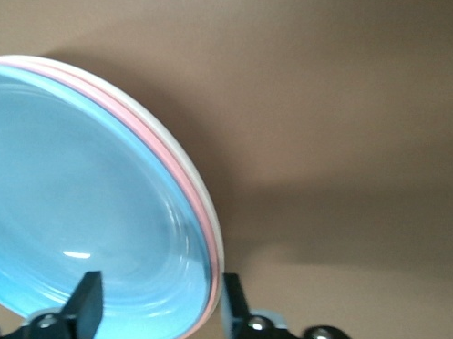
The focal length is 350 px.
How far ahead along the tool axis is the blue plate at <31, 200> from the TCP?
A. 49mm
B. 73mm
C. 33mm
A

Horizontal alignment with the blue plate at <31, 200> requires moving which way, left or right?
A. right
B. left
B

